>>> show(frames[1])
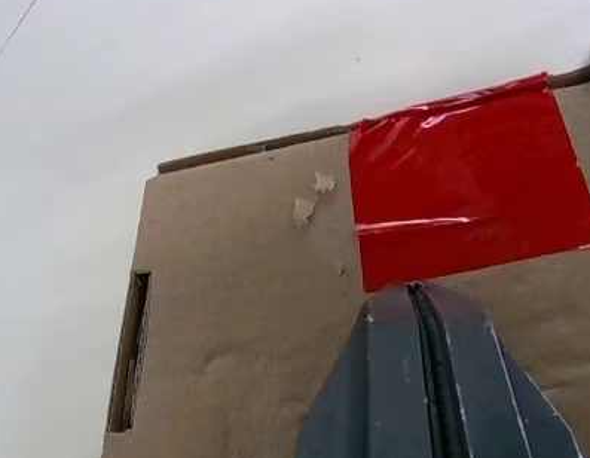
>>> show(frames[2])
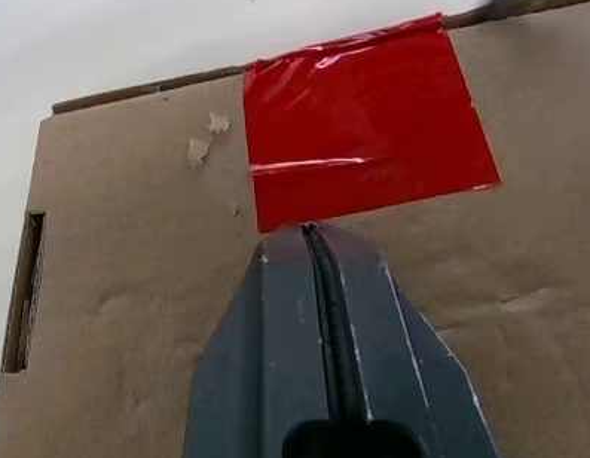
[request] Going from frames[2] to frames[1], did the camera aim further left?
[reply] yes
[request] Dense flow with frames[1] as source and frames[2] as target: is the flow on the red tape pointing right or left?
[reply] left
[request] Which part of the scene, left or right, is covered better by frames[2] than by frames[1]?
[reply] right
